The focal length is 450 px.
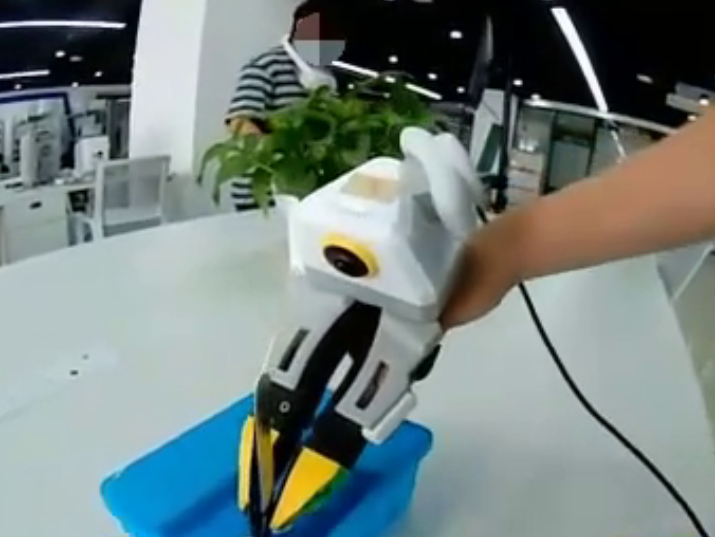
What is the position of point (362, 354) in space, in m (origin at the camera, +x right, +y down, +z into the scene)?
(0.003, 0.043, 0.225)

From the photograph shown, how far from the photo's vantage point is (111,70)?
4.773 m

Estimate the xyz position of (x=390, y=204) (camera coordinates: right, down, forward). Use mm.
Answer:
(13, -27, 184)

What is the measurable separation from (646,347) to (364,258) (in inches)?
22.71

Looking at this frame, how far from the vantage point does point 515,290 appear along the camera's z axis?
760 mm

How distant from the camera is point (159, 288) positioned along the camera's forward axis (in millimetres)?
639

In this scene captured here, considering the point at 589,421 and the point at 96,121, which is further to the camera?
the point at 96,121

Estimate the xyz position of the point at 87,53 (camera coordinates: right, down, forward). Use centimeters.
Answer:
(-336.0, -288.0, 444.2)

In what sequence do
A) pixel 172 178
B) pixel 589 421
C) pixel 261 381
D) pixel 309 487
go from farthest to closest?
pixel 172 178
pixel 589 421
pixel 261 381
pixel 309 487

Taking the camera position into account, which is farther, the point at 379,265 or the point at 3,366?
the point at 3,366

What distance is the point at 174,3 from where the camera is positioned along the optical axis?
9.365 feet

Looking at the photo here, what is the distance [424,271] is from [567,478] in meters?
0.230

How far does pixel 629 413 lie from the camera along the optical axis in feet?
1.254

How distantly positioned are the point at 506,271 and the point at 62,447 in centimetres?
35.0

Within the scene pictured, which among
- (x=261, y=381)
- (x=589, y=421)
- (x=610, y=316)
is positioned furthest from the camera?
(x=610, y=316)

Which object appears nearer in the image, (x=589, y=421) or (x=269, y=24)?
(x=589, y=421)

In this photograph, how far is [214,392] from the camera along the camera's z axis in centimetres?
37.9

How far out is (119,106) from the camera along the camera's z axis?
5019 millimetres

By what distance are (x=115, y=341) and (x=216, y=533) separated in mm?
315

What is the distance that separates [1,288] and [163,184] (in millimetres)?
1946

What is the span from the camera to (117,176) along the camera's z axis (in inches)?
85.95

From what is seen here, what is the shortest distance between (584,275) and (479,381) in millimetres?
659

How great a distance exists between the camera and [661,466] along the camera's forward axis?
299 mm
